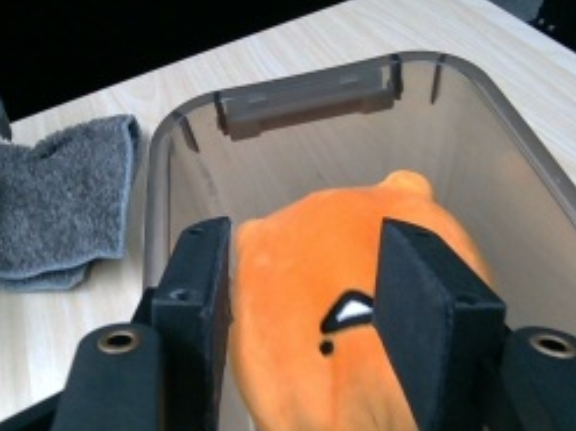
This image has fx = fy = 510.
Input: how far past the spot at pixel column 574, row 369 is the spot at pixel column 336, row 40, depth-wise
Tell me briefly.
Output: Roughly 450 mm farther from the camera.
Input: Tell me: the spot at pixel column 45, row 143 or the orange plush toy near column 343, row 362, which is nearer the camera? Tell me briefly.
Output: The orange plush toy near column 343, row 362, it seems.
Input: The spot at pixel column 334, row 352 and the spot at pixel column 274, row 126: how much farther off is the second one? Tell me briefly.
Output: 88 mm farther.
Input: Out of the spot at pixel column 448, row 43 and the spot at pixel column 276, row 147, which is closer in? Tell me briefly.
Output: The closer one is the spot at pixel column 276, row 147.
